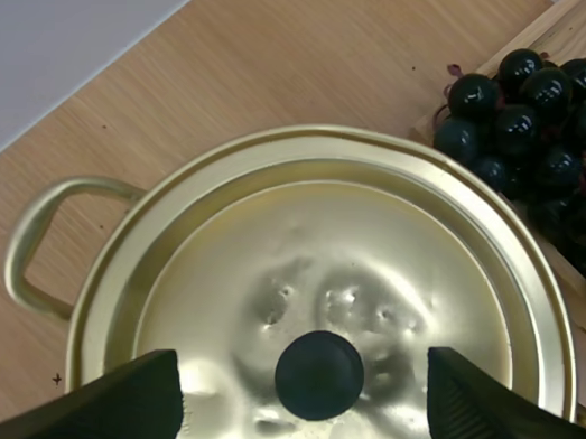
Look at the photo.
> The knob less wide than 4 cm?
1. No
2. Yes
2.
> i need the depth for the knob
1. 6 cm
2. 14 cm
2.
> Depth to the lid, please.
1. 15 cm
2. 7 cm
1.
